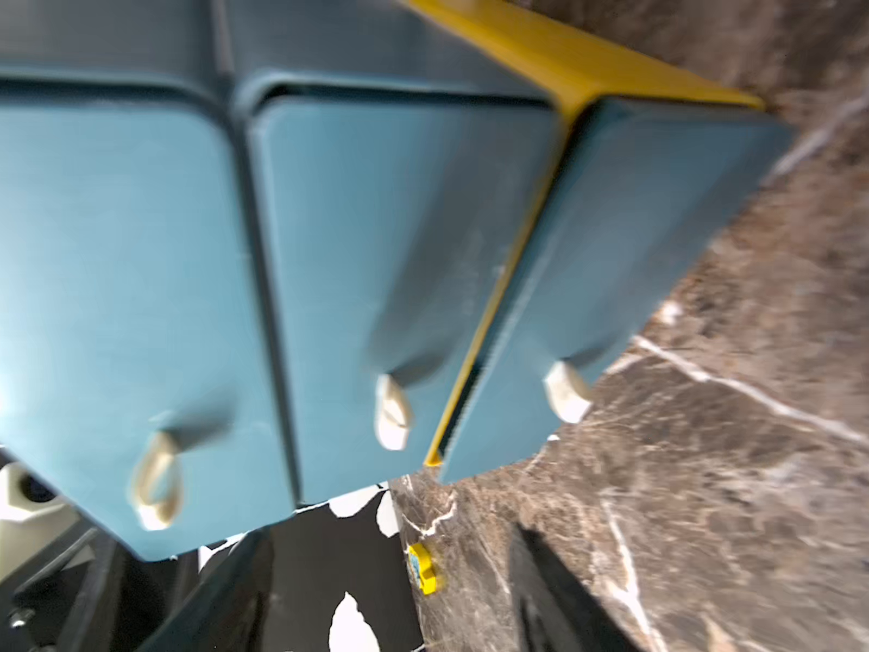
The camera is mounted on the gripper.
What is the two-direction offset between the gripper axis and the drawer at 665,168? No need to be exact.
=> right 7 cm / up 8 cm
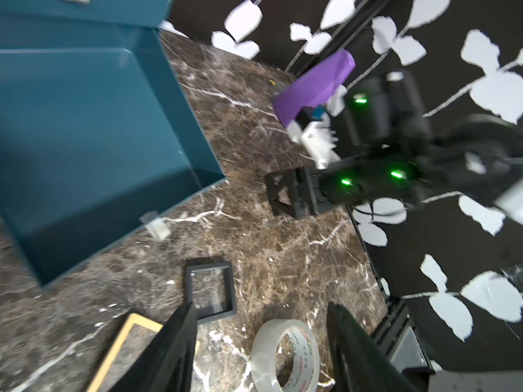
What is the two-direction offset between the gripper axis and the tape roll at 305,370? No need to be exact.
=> right 6 cm / down 29 cm
